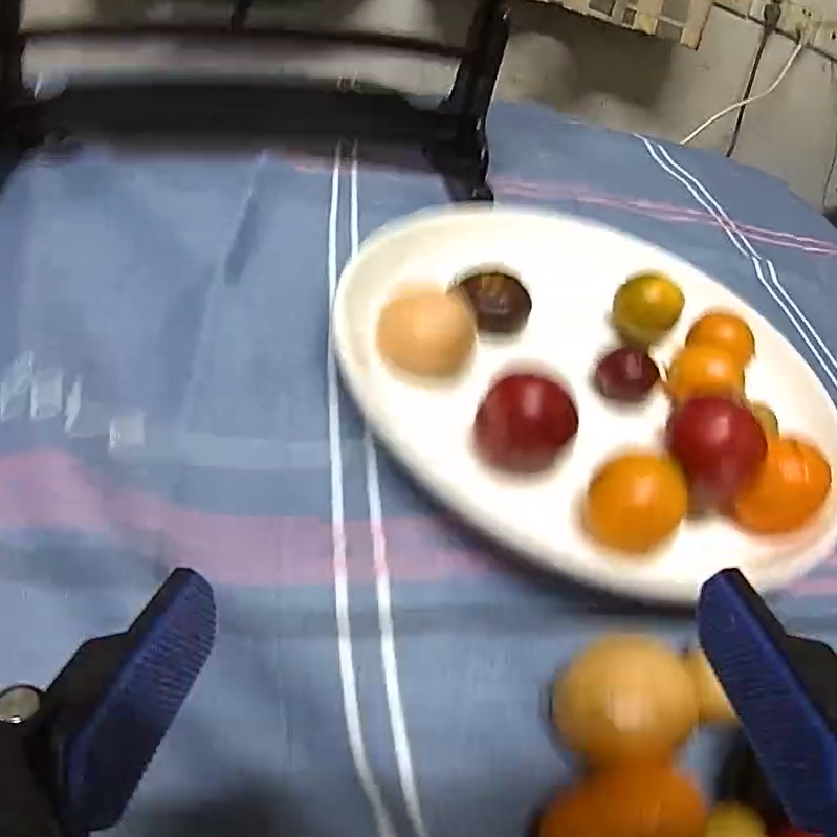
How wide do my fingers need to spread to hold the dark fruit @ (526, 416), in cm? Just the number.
3.4
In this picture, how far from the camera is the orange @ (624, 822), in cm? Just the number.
12.6
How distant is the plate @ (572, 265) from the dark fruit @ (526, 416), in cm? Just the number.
16.8
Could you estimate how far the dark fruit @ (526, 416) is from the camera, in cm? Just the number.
22.8
